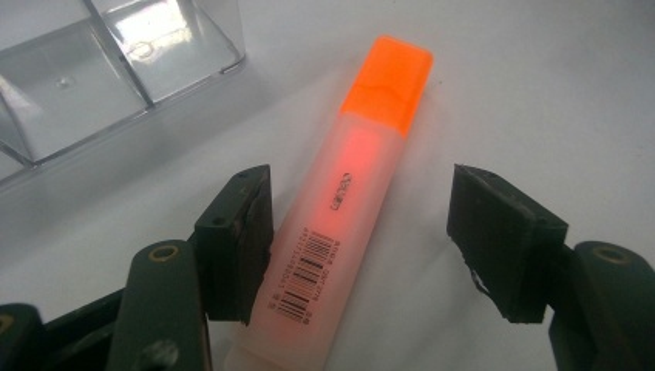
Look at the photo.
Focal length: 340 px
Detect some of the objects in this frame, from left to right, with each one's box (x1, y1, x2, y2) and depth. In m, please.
1. clear plastic tray: [0, 0, 244, 181]; 0.125 m
2. orange highlighter: [226, 36, 433, 371]; 0.090 m

